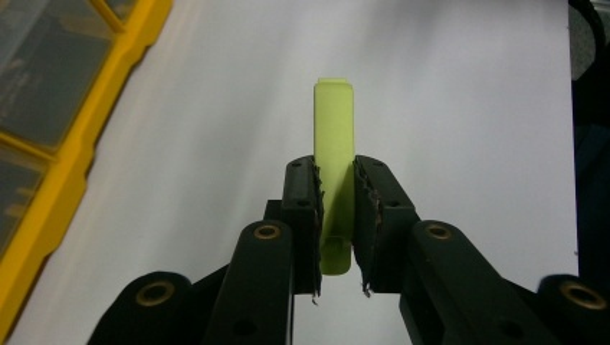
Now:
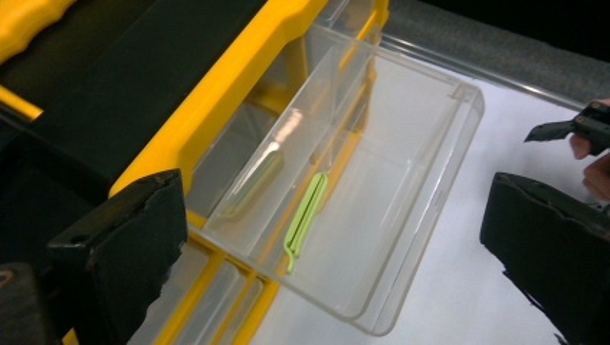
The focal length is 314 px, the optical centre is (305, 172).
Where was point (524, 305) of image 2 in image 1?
[440, 108]
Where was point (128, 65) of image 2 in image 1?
out of view
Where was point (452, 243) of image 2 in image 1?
[333, 58]
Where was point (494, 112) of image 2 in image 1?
out of view
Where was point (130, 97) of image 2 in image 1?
out of view
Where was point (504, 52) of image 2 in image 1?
out of view
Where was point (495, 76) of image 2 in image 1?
out of view
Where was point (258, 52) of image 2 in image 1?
out of view
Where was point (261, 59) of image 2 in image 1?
out of view
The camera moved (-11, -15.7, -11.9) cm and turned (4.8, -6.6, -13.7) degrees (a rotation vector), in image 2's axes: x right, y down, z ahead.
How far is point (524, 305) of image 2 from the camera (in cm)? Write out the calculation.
Same point in image 1: (440, 108)
Lens distortion: small
With the camera's turn undone = (440, 108) rotated by (-4.8, 6.6, 13.7) degrees = (492, 171)
Shift in y = 171 - 305 = -134 px
Pixels from centre = 171 - 172 = -1 px
Depth = (focal length * move down - pixels from centre * move ahead) / shift = (314 * (-15.7) - (-1) * (-11.9)) / (-134) = (-4929.8 - 11.9) / (-134) = -4941.7 / (-134) = 36.9 cm
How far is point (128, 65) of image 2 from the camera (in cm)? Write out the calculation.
Same point in image 1: out of view, so can't triangulate
Depth by eye: about 13.4 cm
